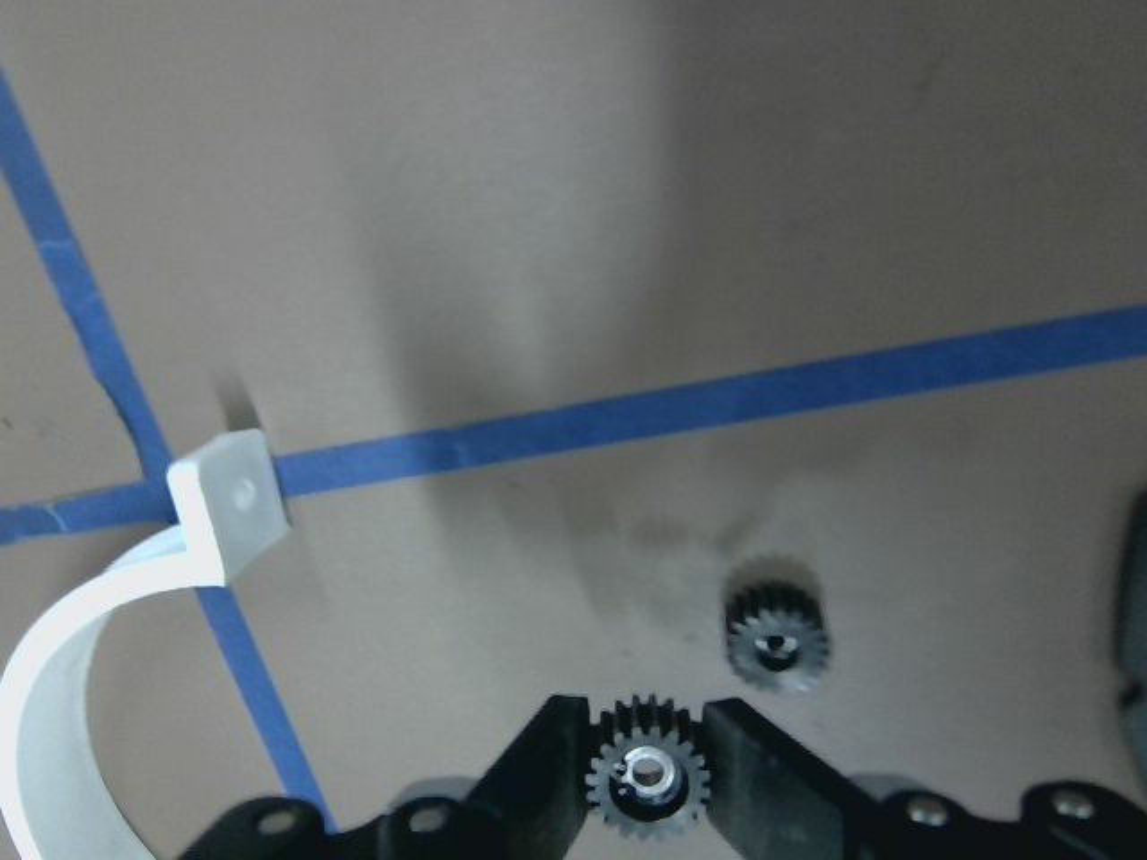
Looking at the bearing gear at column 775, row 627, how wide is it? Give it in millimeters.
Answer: 21
